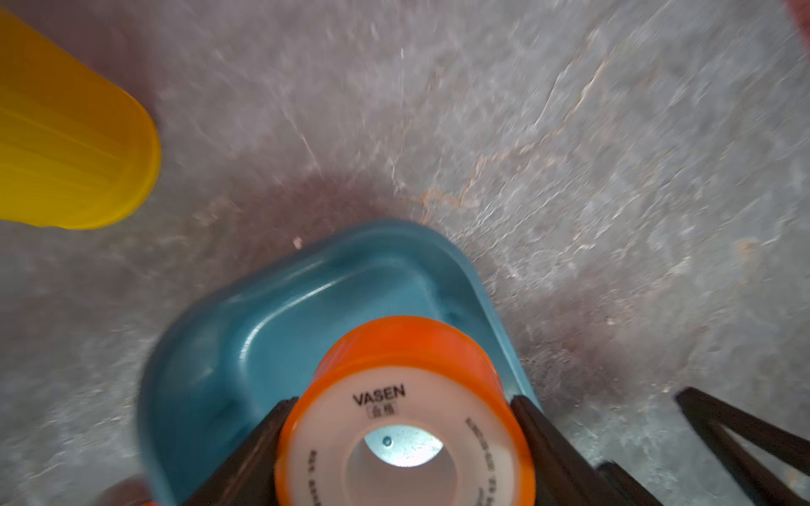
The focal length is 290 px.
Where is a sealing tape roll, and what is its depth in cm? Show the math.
Location: (403, 371)
Endpoints: (292, 411), (511, 411)
Apparent size = 511 − 292 = 219 px
True size ≈ 5.4 cm
Distance = focal length × true size ÷ apparent size = 290 × 5.4 ÷ 219 = 7.2 cm
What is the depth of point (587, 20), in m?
0.23
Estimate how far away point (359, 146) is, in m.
0.20
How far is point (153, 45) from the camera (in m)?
0.19
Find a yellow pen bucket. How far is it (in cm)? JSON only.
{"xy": [80, 144], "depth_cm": 14.1}
